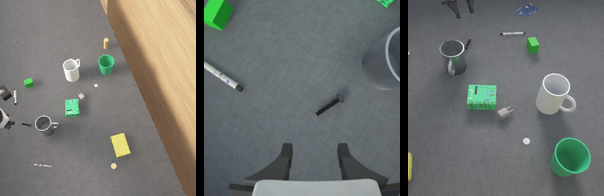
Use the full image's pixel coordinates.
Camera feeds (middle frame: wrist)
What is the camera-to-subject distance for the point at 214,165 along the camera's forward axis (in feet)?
0.827

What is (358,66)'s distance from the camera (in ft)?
0.798

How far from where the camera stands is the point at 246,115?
0.249 m

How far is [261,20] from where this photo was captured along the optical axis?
247 mm

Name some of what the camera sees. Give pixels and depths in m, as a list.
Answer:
- bolt (331,104): 0.235 m
- pen (221,76): 0.241 m
- block (217,13): 0.212 m

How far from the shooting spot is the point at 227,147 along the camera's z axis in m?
0.251

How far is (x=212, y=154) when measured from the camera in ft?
0.826

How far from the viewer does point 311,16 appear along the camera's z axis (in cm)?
24.4
